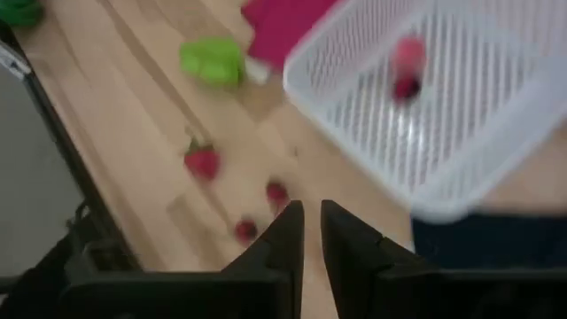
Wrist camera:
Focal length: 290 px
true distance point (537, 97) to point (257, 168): 9.9 inches
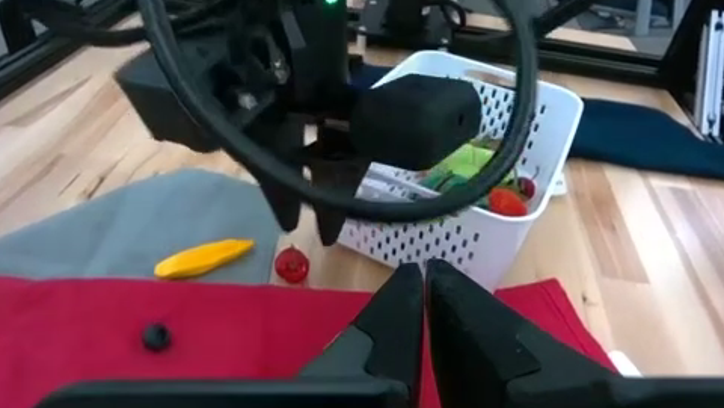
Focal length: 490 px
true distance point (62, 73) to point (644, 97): 26.4 inches
